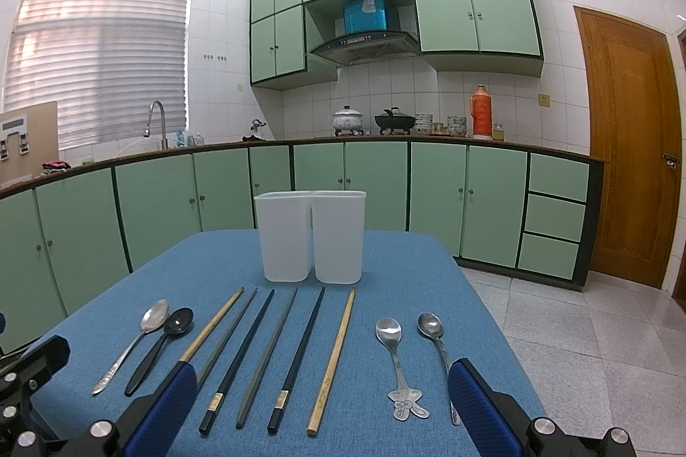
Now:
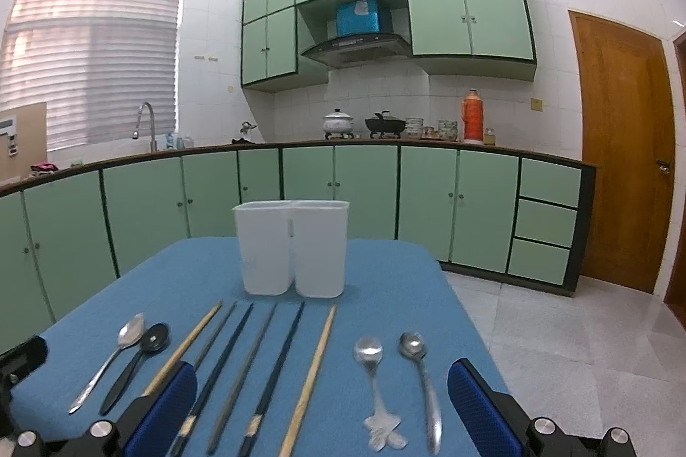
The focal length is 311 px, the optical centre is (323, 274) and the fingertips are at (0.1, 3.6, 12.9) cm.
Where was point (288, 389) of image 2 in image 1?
[313, 366]
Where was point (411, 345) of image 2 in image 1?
[429, 325]
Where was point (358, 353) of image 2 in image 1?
[379, 333]
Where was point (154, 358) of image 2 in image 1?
[178, 341]
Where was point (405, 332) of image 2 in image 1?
[423, 314]
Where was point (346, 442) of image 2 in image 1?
[371, 414]
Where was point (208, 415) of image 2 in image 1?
[235, 392]
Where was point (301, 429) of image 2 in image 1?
[327, 402]
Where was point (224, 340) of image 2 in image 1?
[248, 324]
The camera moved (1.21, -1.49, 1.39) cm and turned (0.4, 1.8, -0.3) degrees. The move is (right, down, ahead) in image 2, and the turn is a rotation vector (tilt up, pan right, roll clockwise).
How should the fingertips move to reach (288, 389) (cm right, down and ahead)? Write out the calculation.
Same point in image 1: (313, 366)
Lens distortion: too large to triangulate
Estimated depth ~ 25.7 cm
Right of the camera ~ -3.0 cm
Down from the camera ~ 10.0 cm
Offset = (right, down, depth) - fingertips = (-3.0, 10.0, 25.7) - (0.1, 3.6, 12.9) = (-3.1, 6.4, 12.8) cm
Between the fingers? no
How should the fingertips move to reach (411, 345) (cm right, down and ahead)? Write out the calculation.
Same point in image 1: (429, 325)
Lens distortion: small
Corrected for the turn = (429, 325) rotated by (-0.4, -1.8, 0.3) degrees = (418, 327)
Shift in y = 327 - 345 = -18 px
Pixels from centre = 327 - 274 = 53 px
Depth = (focal length * move down - pixels from centre * move ahead) / shift = (311 * (-1.49) - 53 * 1.39) / (-18) = (-463.39 - 73.67) / (-18) = -537.06 / (-18) = 29.8 cm
Right of the camera ~ 8.9 cm
Down from the camera ~ 7.1 cm
Offset = (right, down, depth) - fingertips = (8.9, 7.1, 29.8) - (0.1, 3.6, 12.9) = (8.8, 3.5, 16.9) cm
Between the fingers? no
